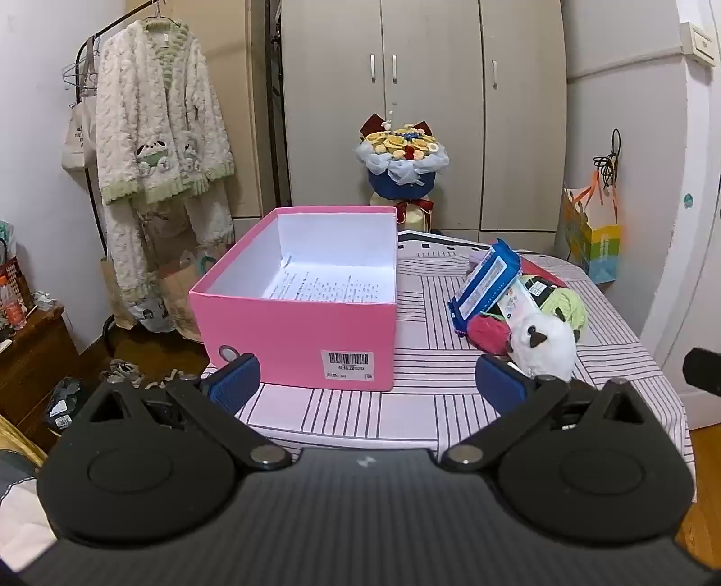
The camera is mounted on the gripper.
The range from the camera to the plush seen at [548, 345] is 0.31 meters.
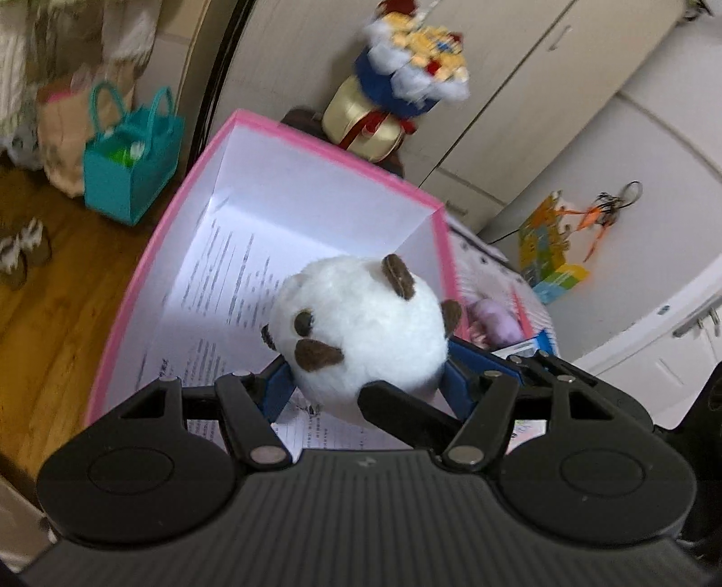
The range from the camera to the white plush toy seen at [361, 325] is 0.13 meters.
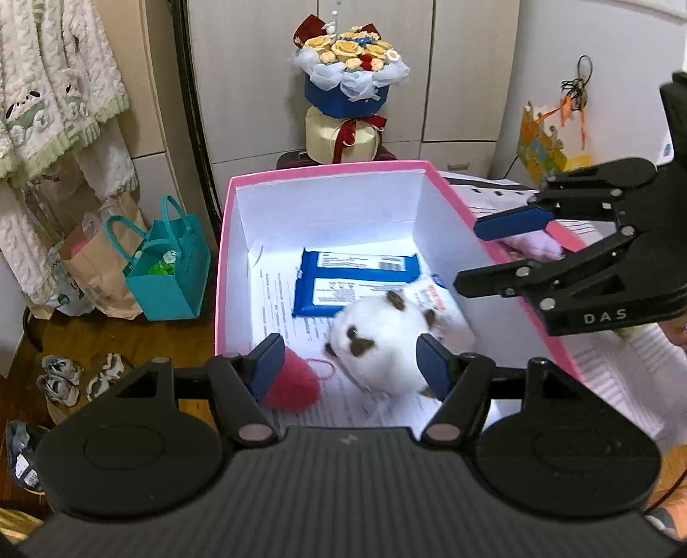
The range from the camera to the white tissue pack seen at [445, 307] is 0.28 meters.
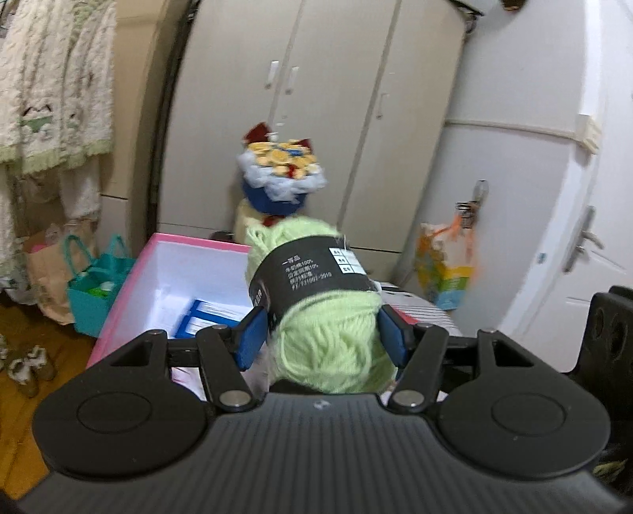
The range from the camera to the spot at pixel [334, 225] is 1.19 meters.
